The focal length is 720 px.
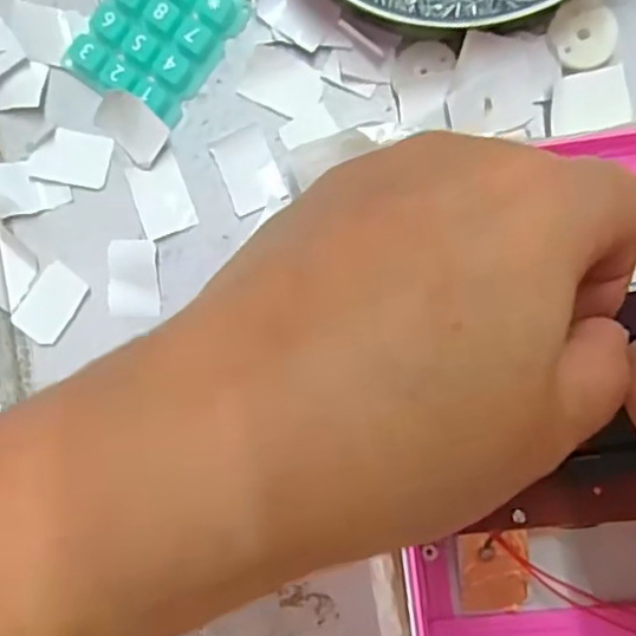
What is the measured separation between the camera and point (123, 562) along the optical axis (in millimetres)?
102

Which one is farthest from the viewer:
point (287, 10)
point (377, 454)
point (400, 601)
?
point (287, 10)

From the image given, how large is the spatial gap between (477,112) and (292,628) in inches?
7.67

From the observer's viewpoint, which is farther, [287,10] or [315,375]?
[287,10]

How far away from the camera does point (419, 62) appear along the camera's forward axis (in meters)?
0.255

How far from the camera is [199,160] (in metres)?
0.265

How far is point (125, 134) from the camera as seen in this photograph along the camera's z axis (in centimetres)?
26.4

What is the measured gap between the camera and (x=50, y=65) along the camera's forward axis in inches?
10.56

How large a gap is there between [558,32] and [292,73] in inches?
3.66

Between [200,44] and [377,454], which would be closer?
[377,454]

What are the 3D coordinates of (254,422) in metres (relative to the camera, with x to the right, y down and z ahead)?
(-0.010, 0.016, 0.111)

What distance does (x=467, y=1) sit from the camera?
0.244 m

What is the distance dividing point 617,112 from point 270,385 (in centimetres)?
19.5

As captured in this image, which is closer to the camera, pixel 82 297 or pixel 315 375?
pixel 315 375

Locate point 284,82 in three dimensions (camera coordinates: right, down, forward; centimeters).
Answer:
(-1.2, -8.7, 26.3)

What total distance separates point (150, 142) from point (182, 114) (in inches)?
0.67

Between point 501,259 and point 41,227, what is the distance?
202 mm

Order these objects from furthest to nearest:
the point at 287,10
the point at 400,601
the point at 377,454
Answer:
the point at 287,10 > the point at 400,601 > the point at 377,454

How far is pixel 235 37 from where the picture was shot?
265 mm

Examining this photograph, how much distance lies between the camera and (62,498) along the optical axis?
0.105m

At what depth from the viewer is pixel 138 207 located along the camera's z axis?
10.45 inches

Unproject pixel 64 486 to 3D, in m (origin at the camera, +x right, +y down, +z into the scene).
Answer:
(-0.038, 0.025, 0.105)

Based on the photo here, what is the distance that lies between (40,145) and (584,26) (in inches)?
7.89
